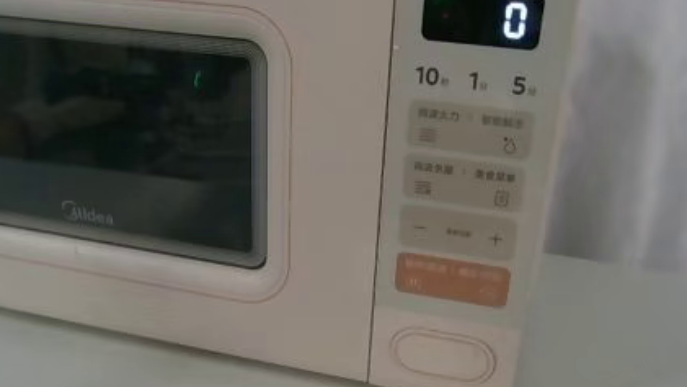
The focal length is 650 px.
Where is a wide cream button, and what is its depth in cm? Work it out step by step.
Pixel: (441, 355)
Edges: (392, 347), (495, 364)
Apparent size = sqrt((495 - 392)^2 + (364 - 347)^2) = 104 px
Physical size ≈ 5.7 cm
Distance = focal length * physical size / apparent size = 650 * 5.7 / 104 = 35.6 cm
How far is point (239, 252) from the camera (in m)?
0.36
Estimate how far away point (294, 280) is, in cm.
35.7
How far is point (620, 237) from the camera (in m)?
0.66
